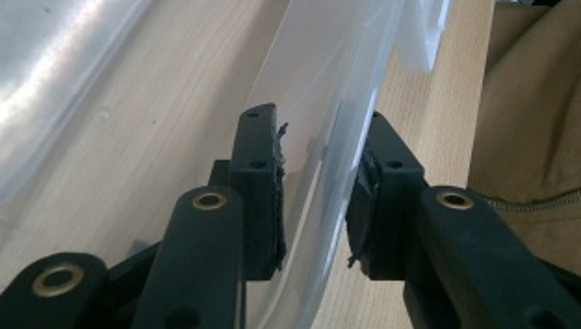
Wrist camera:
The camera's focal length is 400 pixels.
Of point <437, 4> and point <396, 142>, nearest the camera position is point <396, 142>.
When point <67, 32> and point <205, 244> are compared by distance to the camera, the closer is point <205, 244>.
Between point <43, 145> and point <559, 88>, the lens is nearest to point <43, 145>.
Point <52, 216> lies at roughly 149 millimetres from the camera.
